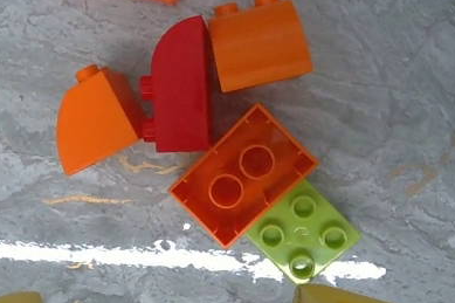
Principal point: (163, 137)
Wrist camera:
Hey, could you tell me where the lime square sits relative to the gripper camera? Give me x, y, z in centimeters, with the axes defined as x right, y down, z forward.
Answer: [5.2, 3.5, 17.0]
